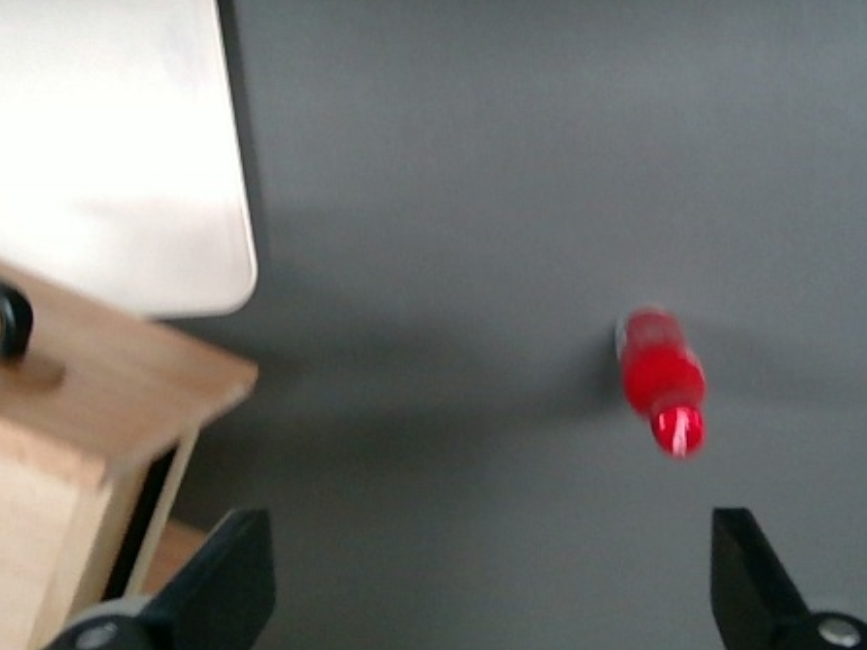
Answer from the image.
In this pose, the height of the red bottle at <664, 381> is 19.4 cm.
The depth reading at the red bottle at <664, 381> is 44.6 cm.
